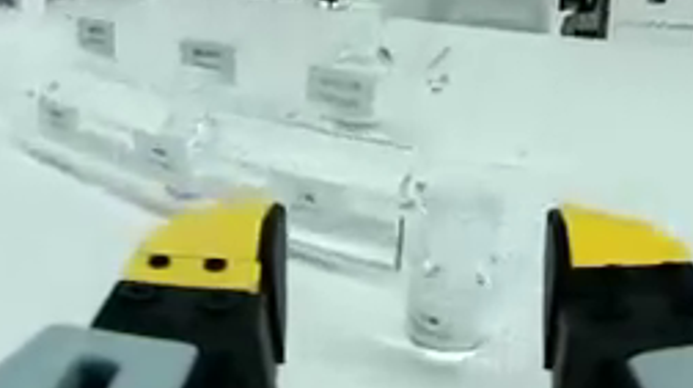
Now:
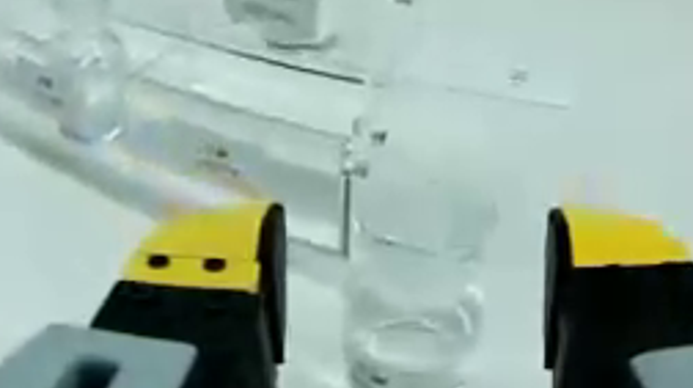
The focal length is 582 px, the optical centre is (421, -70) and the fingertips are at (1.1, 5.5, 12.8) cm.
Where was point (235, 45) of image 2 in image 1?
[303, 122]
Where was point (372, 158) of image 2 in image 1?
[416, 200]
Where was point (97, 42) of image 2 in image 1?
[197, 124]
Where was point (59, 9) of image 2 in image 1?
[161, 99]
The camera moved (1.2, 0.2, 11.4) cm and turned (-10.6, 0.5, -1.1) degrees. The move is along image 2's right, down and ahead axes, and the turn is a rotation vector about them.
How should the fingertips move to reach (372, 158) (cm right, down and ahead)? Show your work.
In image 1: (416, 200)
Lens distortion: too large to triangulate
Depth ≈ 24.0 cm
Right of the camera ≈ -2.1 cm
Down from the camera ≈ 10.0 cm
Offset = (right, down, depth) − fingertips = (-2.1, 10.0, 24.0) − (1.1, 5.5, 12.8) = (-3.2, 4.5, 11.2) cm
Between the fingers? no
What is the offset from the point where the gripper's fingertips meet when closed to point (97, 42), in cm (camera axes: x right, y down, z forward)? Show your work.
In image 1: (197, 124)
Lens distortion: too large to triangulate
Depth ≈ 26.4 cm
Right of the camera ≈ -16.8 cm
Down from the camera ≈ 5.8 cm
Offset = (right, down, depth) − fingertips = (-16.8, 5.8, 26.4) − (1.1, 5.5, 12.8) = (-17.9, 0.3, 13.6) cm
Between the fingers? no
